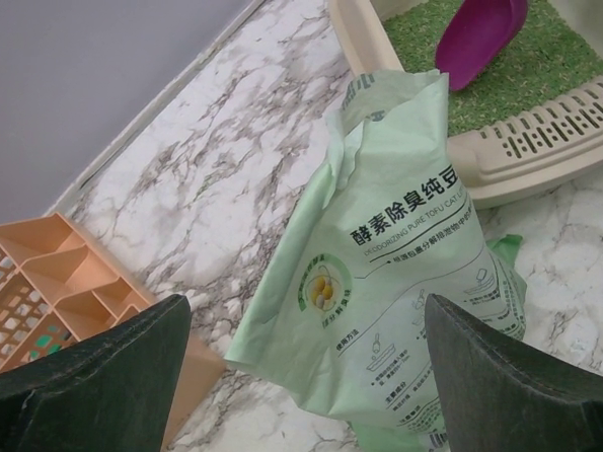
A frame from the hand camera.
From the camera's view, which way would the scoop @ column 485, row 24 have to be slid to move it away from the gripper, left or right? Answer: right
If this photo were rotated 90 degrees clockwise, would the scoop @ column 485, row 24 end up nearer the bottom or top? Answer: bottom
